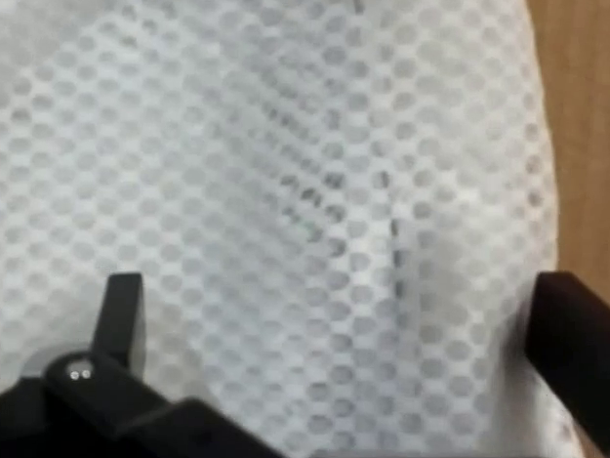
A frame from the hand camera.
[INFO] farther from lens, point column 149, row 155 or point column 556, row 179: Point column 556, row 179.
[INFO] white towels position in the image: column 243, row 124
[INFO] Euclidean distance point column 478, row 230 to point column 197, row 318: 0.063 m.
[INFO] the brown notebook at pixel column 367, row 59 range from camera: Brown notebook not found.
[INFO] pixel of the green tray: Can't see any green tray.
